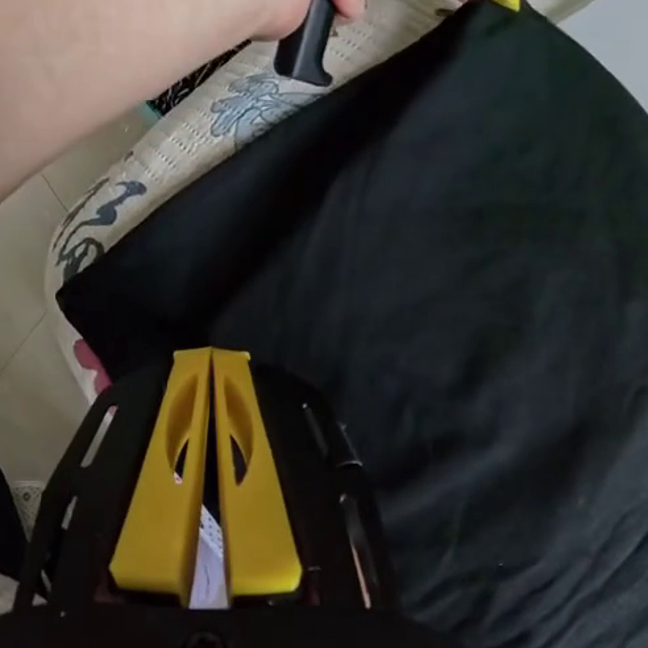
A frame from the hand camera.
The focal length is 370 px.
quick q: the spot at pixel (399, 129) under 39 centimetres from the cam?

yep

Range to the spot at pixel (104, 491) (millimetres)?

Its depth is about 60 millimetres.

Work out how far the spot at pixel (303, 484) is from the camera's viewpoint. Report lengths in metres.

Estimated at 0.074 metres.

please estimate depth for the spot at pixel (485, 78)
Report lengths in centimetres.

15.1 centimetres, roughly.

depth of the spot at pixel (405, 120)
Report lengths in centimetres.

It's about 15.5 centimetres away.

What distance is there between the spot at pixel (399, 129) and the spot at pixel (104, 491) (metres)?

Straight line: 0.171 metres.

